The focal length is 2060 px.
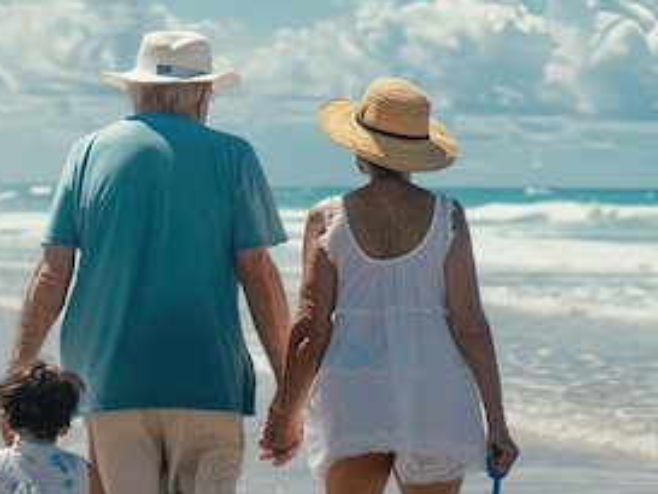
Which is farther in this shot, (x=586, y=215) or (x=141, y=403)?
(x=586, y=215)

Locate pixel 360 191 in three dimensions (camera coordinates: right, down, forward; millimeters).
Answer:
(83, -147, 5456)

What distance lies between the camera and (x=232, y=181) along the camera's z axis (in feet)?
18.2

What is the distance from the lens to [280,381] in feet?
18.0

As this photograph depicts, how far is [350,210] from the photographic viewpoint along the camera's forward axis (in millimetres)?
5409

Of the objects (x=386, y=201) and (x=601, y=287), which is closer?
(x=386, y=201)

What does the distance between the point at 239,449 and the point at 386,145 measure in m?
0.90

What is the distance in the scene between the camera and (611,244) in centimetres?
4820

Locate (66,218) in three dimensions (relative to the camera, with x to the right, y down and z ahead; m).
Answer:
(-0.72, -0.08, 5.57)

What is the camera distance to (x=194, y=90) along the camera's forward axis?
5628 millimetres

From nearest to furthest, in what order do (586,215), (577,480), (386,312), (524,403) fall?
(386,312) < (577,480) < (524,403) < (586,215)

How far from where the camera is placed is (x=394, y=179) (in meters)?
5.46

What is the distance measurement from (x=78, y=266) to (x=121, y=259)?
199mm

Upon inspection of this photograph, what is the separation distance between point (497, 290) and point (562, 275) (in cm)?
577

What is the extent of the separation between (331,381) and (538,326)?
16.7 metres

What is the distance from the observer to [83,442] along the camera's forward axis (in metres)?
11.7

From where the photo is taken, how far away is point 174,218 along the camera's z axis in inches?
216

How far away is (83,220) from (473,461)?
4.02ft

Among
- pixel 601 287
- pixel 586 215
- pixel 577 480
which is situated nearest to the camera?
pixel 577 480

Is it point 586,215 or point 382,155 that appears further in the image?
point 586,215

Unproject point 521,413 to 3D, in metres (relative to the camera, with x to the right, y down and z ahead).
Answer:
(1.28, 1.10, 13.80)

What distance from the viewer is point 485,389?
17.6 feet

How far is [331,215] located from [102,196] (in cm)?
62
